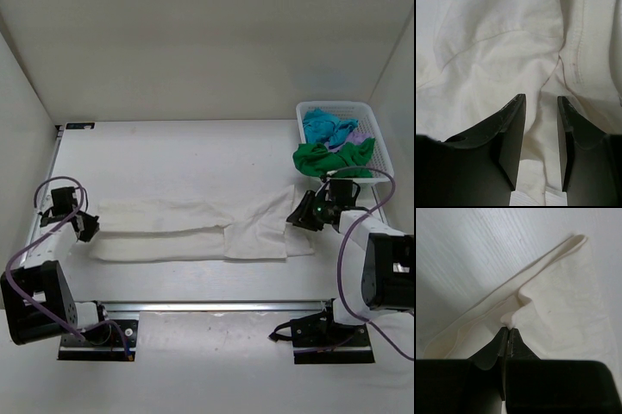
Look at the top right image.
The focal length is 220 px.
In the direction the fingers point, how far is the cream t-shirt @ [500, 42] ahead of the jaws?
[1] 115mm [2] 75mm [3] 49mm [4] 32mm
3
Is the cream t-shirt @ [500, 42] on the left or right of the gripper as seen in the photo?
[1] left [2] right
1
